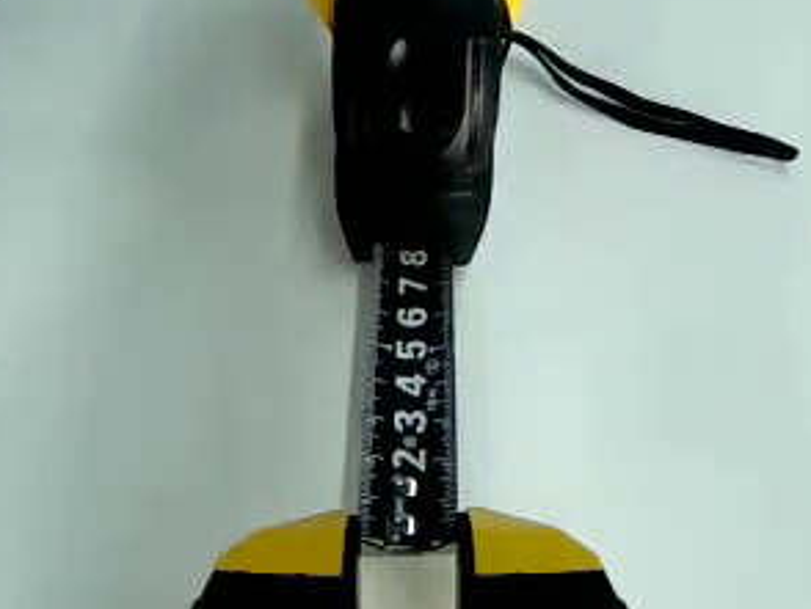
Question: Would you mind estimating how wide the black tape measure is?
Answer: 20 mm

